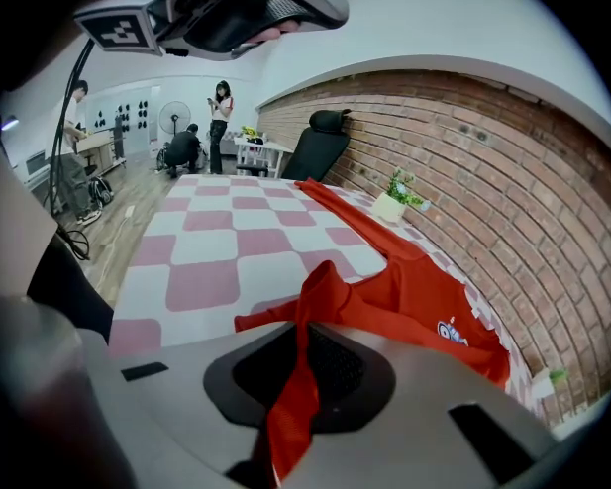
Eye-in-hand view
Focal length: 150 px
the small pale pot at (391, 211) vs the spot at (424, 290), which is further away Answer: the small pale pot at (391, 211)
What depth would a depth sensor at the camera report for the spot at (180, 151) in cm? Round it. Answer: 167 cm
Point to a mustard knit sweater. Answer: mustard knit sweater not found
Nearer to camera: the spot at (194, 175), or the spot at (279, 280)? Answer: the spot at (279, 280)
